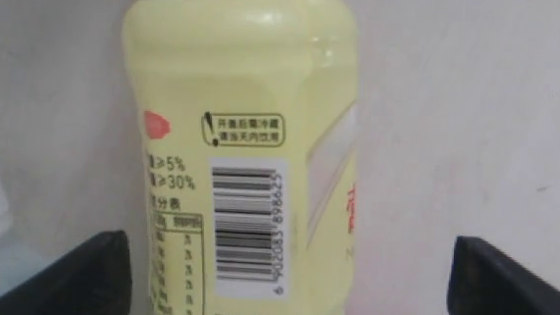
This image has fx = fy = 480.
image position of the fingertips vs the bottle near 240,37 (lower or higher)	lower
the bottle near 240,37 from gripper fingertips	2 in
